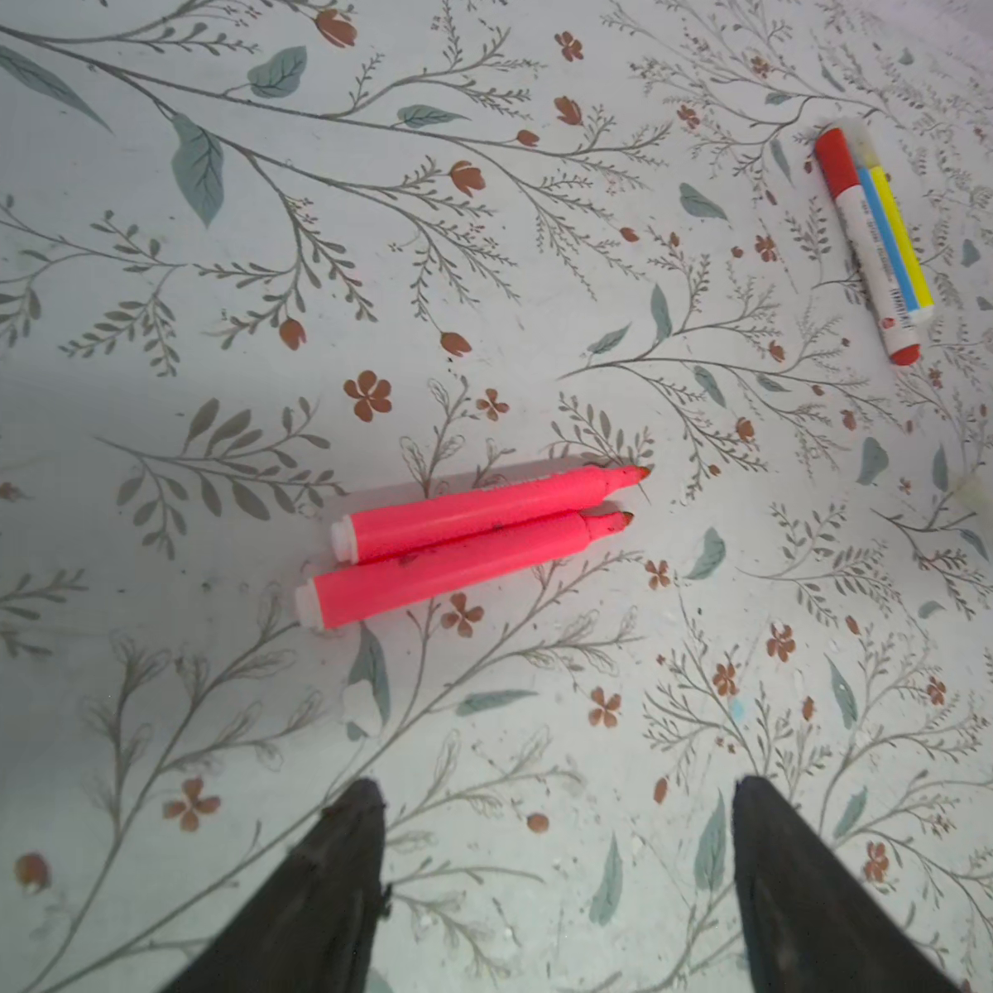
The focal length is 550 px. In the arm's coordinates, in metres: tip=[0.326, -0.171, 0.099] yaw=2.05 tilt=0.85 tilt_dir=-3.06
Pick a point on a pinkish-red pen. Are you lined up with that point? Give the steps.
Pinkish-red pen: at (382, 532)
Spot straight below the gripper: (437, 748)
Gap right in the image ≈ -0.025 m
Gap up in the image ≈ 0.061 m
Image right, in the arm's axes = (cos(yaw), sin(yaw)) = (cos(2.05), sin(2.05)) = (-0.461, 0.887)
Image up, in the arm's axes = (-sin(yaw), cos(yaw)) = (-0.887, -0.461)
Move = gap right * image right + gap up * image up = -0.025 * (-0.461, 0.887) + 0.061 * (-0.887, -0.461) = (-0.043, -0.050) m
Goal = tip + move = (0.326, -0.171) + (-0.043, -0.050) = (0.283, -0.221) m
Distance to move = sqrt((-0.043)^2 + (-0.050)^2) = 0.066 m
Lined up (within 0.02 m)? 0.066 >= 0.02, so no
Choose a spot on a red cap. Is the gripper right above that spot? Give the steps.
Red cap: at (835, 156)
Spot straight below the gripper: (437, 748)
Gap right in the image ≈ 0.225 m
Gap up in the image ≈ 0.310 m
Image right, in the arm's axes = (cos(yaw), sin(yaw)) = (cos(2.05), sin(2.05)) = (-0.461, 0.887)
Image up, in the arm's axes = (-sin(yaw), cos(yaw)) = (-0.887, -0.461)
Move = gap right * image right + gap up * image up = 0.225 * (-0.461, 0.887) + 0.310 * (-0.887, -0.461) = (-0.379, 0.057) m
Goal = tip + move = (0.326, -0.171) + (-0.379, 0.057) = (-0.053, -0.114) m
Distance to move = sqrt((-0.379)^2 + 0.057^2) = 0.383 m
Lined up (within 0.02 m)? 0.383 >= 0.02, so no
